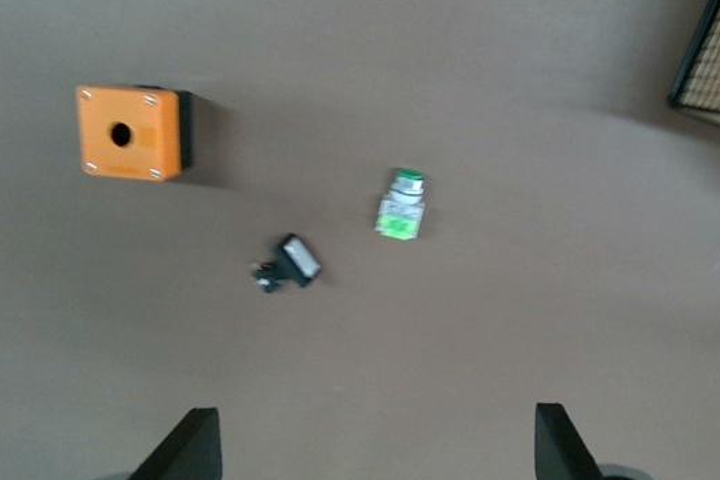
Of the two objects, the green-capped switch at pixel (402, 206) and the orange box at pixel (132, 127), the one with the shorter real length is the green-capped switch.
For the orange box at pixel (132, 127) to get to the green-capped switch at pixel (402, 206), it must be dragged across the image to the right.
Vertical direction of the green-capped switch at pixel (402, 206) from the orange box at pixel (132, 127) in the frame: down
